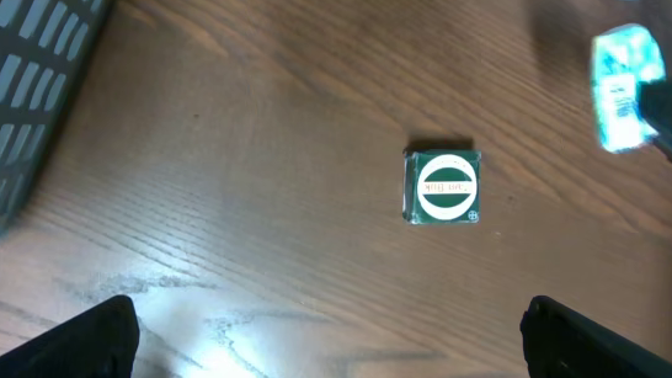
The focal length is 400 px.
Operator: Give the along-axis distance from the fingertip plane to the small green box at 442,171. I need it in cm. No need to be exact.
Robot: 24
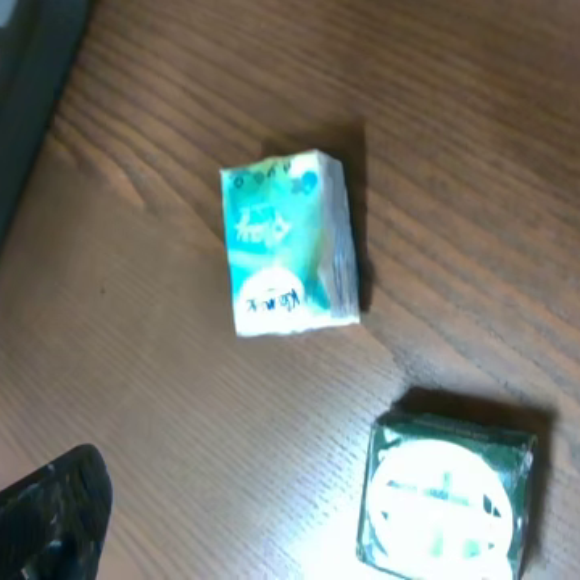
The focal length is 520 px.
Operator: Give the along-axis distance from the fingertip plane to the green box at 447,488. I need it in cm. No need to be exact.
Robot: 8
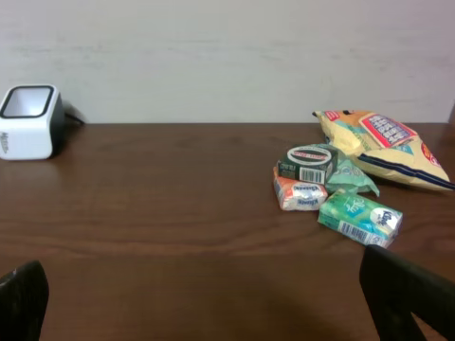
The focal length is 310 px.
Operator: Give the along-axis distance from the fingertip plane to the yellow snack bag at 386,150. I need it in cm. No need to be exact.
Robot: 30
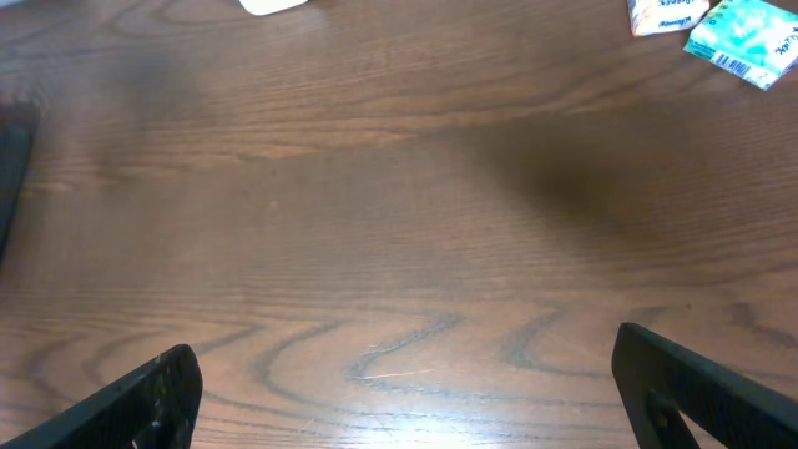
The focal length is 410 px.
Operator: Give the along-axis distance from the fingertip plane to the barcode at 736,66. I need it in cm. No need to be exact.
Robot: 29
